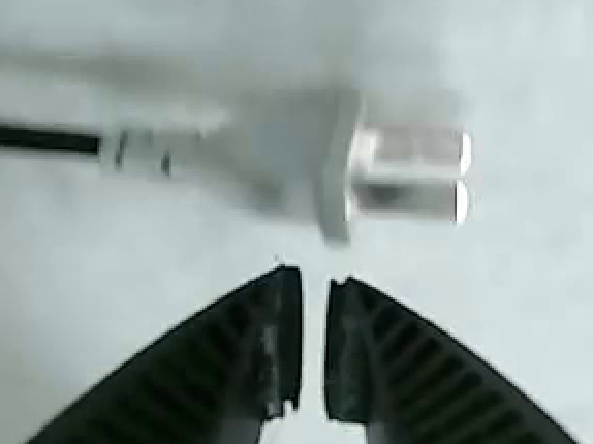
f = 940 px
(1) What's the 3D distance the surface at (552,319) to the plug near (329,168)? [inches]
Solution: approx. 1.9 inches
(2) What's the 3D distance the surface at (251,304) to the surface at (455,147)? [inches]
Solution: approx. 1.7 inches
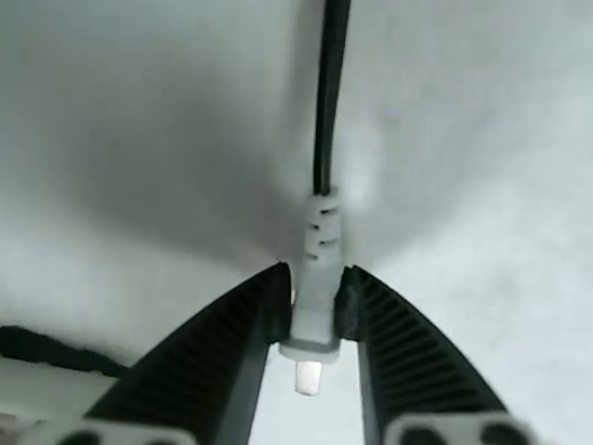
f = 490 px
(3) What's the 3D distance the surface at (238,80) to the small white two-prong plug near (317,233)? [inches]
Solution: approx. 1.5 inches
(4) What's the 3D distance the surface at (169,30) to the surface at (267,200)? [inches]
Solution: approx. 1.7 inches
